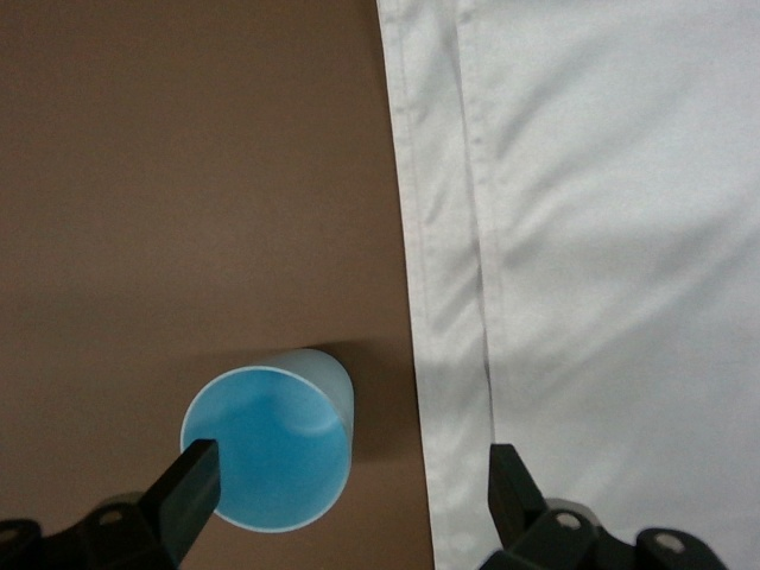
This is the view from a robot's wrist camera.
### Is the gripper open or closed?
The gripper is open.

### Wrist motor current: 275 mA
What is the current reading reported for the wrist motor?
275 mA

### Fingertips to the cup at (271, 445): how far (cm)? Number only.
11.7

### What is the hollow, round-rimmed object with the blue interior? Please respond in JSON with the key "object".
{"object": "cup"}

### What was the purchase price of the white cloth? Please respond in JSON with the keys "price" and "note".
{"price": null, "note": "The price cannot be determined from the photo."}

